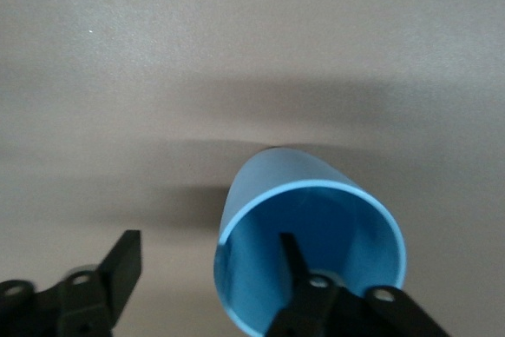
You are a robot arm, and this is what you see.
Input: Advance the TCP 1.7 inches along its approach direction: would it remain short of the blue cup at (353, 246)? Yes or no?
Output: No.
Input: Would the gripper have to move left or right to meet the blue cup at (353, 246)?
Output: Right.
